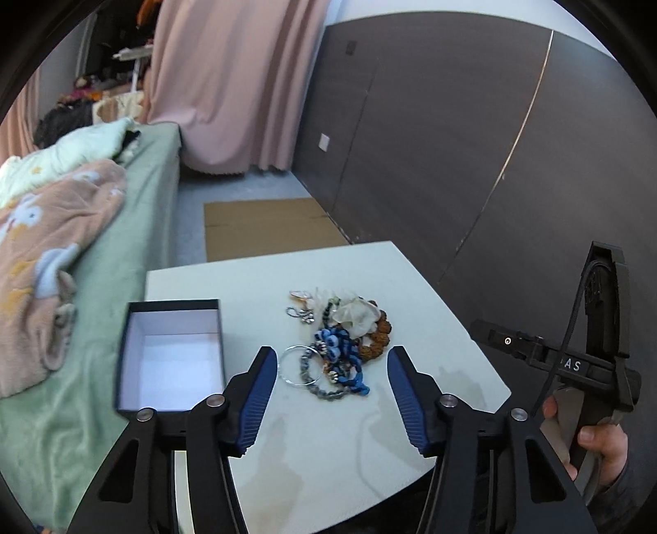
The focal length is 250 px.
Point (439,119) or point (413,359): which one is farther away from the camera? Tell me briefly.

Probably point (439,119).

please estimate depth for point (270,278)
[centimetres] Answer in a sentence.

I'd say 34.9 cm.

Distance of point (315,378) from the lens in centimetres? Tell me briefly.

Close to 26.0 cm.

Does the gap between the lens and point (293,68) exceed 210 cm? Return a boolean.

False

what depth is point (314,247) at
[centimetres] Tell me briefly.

Close to 114.8 cm.

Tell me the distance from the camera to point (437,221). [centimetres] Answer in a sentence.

Its depth is about 75.9 cm.

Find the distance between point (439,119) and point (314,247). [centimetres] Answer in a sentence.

That's roughly 76.1 cm.

